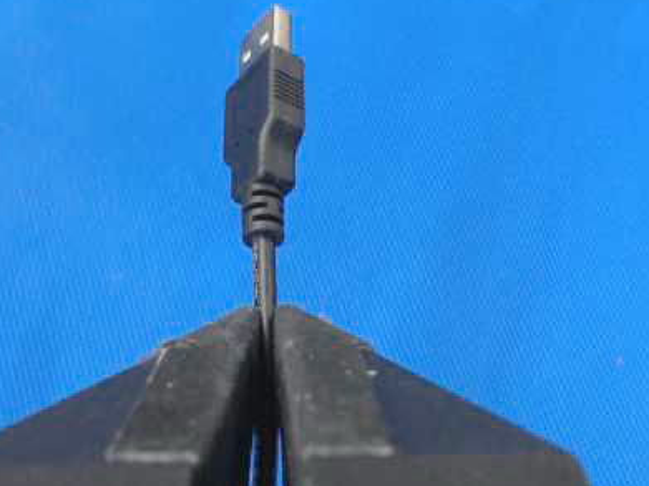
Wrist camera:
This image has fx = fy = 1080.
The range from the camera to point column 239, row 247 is 26.3 cm.
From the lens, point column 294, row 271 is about 26.2 cm away.
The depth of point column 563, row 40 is 30.9 cm.
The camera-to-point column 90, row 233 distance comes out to 26.0 cm.
